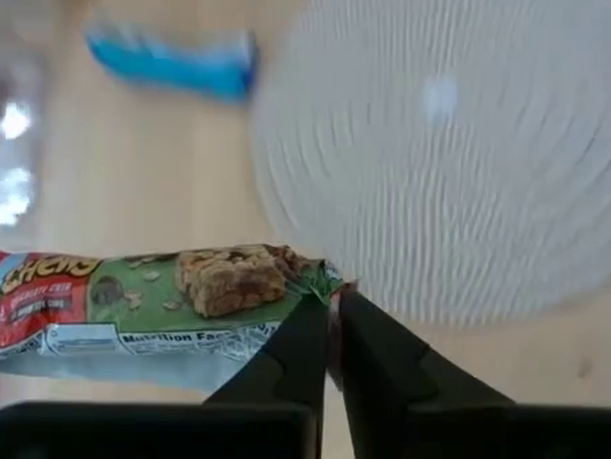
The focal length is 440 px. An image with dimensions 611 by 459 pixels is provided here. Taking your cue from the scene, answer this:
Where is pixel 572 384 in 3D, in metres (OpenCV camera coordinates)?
(0.103, 0.060, 0.178)

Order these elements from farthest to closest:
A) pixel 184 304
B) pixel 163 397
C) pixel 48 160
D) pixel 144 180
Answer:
pixel 48 160 > pixel 144 180 > pixel 163 397 > pixel 184 304

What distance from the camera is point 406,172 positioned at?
0.682ft

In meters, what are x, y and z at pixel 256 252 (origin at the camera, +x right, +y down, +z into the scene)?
(-0.013, 0.006, 0.115)

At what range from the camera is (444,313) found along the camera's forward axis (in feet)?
0.629

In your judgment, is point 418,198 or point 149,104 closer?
point 418,198

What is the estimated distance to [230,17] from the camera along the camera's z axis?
271 millimetres

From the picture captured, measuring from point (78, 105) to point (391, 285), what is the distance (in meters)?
0.260

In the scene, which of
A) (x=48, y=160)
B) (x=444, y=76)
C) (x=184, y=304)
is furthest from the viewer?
(x=48, y=160)

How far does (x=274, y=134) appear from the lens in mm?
238

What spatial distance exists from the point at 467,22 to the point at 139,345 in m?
0.199

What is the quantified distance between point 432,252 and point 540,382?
0.216 feet

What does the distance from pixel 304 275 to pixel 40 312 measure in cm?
7.6

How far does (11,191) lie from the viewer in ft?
1.062

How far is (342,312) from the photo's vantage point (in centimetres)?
9.2

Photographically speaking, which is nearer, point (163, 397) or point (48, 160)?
point (163, 397)

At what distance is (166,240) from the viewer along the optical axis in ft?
0.855

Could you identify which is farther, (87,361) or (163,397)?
(163,397)

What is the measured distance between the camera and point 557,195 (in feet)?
0.603

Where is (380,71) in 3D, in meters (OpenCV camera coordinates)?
(0.036, -0.078, 0.222)

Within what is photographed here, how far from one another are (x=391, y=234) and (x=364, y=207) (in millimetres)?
18

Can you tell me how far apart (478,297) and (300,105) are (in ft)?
0.424

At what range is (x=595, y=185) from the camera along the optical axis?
0.589 feet
